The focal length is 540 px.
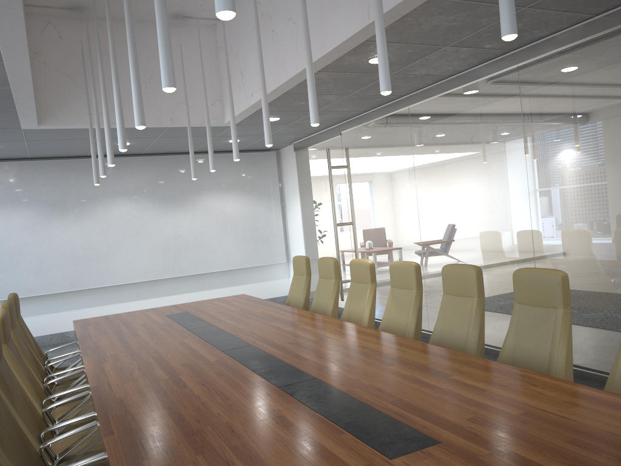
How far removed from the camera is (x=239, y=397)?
317 centimetres

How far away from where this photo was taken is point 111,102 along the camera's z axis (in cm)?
765

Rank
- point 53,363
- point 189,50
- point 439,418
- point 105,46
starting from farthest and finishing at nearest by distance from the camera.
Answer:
point 189,50 → point 105,46 → point 53,363 → point 439,418

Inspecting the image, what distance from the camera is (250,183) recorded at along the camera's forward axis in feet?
38.4

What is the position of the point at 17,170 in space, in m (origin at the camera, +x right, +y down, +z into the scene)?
(-5.32, -1.14, 9.76)

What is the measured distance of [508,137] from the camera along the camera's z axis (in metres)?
6.09

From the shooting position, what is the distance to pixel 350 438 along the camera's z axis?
2.44 metres

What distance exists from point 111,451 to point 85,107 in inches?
239

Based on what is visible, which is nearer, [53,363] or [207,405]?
[207,405]

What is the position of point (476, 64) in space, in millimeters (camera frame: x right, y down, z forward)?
(1940, -1968, 6291)

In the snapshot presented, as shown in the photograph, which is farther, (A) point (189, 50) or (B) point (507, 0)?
(A) point (189, 50)

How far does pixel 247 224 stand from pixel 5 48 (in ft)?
24.7

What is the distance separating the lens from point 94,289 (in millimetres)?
10483

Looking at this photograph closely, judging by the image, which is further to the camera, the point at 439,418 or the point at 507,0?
the point at 439,418

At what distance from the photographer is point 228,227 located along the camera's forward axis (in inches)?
451

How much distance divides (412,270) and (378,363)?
1.59 m

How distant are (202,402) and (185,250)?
816 cm

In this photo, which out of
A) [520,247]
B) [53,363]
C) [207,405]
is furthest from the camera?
[520,247]

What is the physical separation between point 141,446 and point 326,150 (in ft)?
24.7

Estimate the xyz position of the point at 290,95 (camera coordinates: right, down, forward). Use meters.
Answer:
(-0.26, -1.77, 6.94)

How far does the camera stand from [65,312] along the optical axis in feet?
33.6

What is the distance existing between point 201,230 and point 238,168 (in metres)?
1.55

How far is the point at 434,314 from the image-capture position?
300 inches
